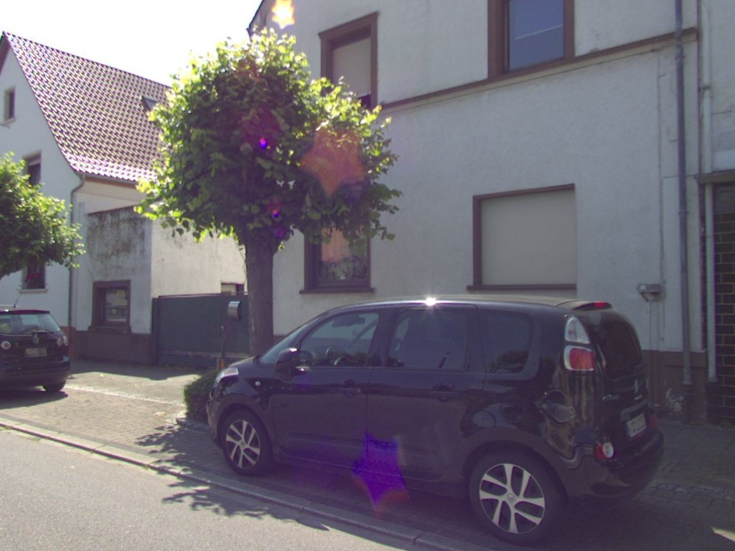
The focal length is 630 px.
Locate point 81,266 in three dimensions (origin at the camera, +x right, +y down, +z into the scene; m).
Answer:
(-8.14, -0.27, 17.15)

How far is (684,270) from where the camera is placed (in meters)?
8.81

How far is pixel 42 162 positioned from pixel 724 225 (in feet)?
58.1

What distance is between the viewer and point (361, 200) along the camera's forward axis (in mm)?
8314

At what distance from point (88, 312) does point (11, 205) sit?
160 inches

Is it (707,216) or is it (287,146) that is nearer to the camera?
(287,146)

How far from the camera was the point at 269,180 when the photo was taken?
8369mm

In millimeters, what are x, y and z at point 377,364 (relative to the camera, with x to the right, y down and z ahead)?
(66, 661, 4924)

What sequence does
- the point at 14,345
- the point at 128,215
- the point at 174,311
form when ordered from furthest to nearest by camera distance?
the point at 128,215 > the point at 174,311 > the point at 14,345

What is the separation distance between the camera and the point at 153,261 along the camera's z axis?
15.4 metres

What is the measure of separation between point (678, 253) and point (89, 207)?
14782mm

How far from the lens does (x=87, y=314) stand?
16.8 metres

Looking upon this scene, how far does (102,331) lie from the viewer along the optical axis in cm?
1621

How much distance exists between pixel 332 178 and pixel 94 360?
37.0 ft

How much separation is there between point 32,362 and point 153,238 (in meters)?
6.07

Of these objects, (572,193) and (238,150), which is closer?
(238,150)

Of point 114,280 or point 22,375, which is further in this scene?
point 114,280

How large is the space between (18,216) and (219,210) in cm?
726

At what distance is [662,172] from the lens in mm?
9043

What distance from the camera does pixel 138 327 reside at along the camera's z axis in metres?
15.5

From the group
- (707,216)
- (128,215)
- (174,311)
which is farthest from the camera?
(128,215)

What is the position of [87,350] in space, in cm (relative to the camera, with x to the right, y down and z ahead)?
(-769, 199, 1658)

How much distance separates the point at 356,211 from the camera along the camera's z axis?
27.2 feet
